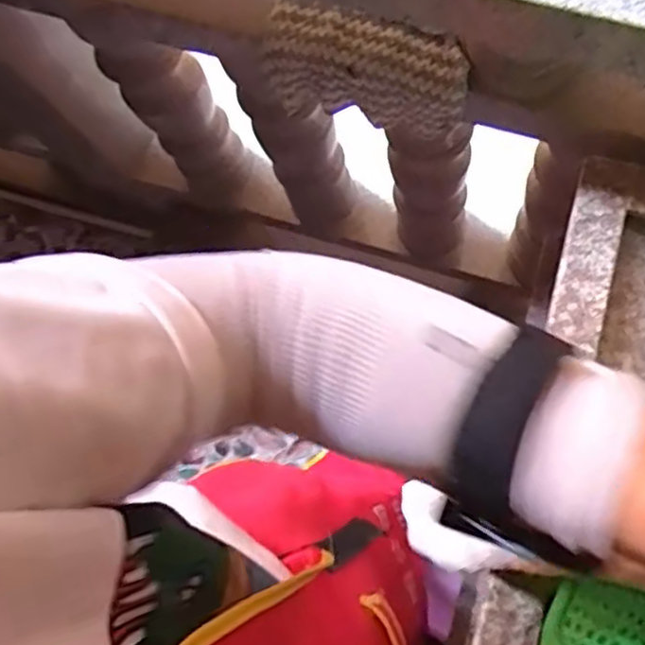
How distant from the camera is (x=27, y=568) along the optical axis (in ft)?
0.66

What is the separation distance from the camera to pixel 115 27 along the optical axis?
77.2 cm

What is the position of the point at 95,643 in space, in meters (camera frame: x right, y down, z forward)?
(-0.060, 0.086, 0.218)

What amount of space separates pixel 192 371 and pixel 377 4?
35.1 centimetres

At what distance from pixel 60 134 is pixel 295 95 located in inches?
28.24

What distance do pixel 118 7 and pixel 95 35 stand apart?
104mm

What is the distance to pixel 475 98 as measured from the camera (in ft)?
1.92

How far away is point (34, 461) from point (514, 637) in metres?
0.38

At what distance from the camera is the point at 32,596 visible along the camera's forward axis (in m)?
0.20

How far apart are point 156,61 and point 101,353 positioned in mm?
721

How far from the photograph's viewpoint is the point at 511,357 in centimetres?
21.9

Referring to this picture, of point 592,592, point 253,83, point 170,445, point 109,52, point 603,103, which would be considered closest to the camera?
point 170,445

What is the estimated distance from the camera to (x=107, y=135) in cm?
124.1

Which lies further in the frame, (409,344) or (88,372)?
(409,344)

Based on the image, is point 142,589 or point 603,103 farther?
point 603,103

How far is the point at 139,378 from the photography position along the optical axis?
21.2 centimetres

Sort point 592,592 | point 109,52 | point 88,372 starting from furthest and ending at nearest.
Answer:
point 109,52, point 592,592, point 88,372

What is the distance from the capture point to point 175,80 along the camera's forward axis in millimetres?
883

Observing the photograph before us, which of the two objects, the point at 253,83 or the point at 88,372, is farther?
the point at 253,83

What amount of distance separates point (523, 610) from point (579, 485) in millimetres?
309

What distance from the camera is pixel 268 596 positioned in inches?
10.74

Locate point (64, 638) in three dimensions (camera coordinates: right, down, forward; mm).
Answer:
(-66, 82, 210)

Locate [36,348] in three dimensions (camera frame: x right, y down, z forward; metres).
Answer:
(-0.075, 0.005, 0.203)
